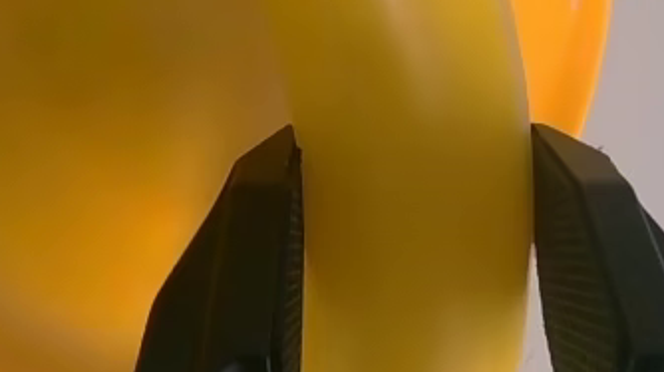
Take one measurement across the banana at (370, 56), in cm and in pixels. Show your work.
True size: about 3.3 cm
Edge pixels: (285, 65), (517, 43)
Apparent size = sqrt((517 - 285)^2 + (65 - 43)^2) = 233 px
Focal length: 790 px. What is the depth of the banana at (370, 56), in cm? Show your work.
Depth = focal length * true size / apparent size = 790 * 3.3 / 233 = 11.2 cm
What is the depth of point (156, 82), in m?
0.151
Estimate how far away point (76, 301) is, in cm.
14.9
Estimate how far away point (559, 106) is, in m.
0.218
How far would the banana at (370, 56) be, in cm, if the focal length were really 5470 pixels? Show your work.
Depth = focal length * true size / apparent size = 5470 * 3.3 / 233 = 77.5 cm
